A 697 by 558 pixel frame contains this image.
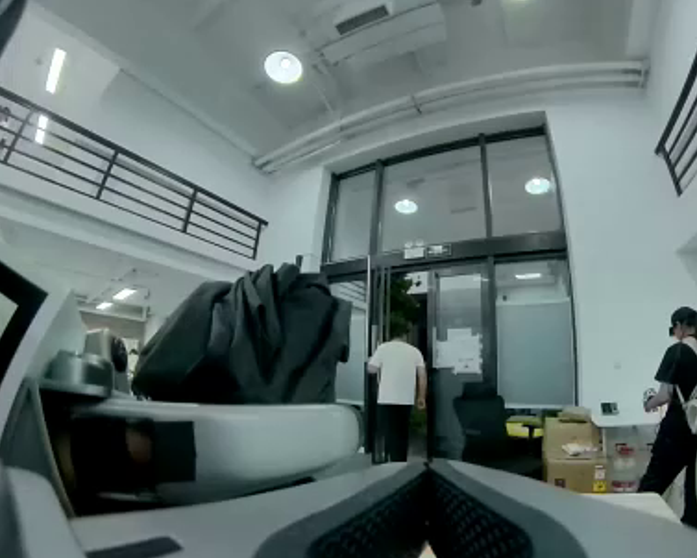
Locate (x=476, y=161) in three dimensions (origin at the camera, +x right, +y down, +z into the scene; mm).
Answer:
(1736, -1778, 3714)

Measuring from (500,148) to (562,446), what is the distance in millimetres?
3888

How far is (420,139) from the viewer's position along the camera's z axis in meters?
4.151

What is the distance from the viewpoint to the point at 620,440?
132.7 centimetres

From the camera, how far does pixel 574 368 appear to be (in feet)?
7.118

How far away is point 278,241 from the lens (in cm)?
547.5

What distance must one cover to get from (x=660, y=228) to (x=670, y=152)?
0.895 metres

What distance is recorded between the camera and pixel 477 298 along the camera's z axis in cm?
309.1

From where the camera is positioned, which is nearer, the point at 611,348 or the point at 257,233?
the point at 611,348

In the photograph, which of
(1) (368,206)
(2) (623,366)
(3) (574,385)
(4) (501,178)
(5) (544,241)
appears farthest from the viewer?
(1) (368,206)

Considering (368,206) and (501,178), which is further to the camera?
(368,206)

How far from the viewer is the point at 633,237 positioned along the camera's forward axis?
191.3cm

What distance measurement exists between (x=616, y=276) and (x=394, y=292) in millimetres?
2765

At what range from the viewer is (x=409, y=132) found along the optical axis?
418.6 cm

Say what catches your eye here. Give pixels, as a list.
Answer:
- umbrella [243,337]

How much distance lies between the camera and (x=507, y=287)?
291.8 centimetres

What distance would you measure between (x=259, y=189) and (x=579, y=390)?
21.203 feet

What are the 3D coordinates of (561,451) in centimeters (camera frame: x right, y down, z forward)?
(160.9, 134.9, 148.6)
